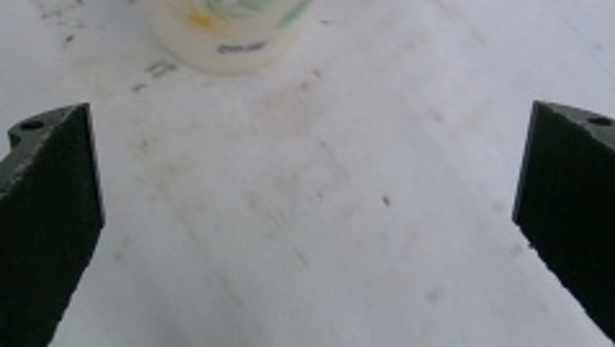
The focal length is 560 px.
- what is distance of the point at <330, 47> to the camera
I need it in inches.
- 7.5 in
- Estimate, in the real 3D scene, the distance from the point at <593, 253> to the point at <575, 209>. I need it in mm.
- 7 mm
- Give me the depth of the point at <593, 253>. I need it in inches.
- 3.5 in
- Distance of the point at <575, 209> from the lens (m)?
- 0.093 m
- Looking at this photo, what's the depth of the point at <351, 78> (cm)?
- 19.0 cm
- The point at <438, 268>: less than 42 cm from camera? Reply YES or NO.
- YES
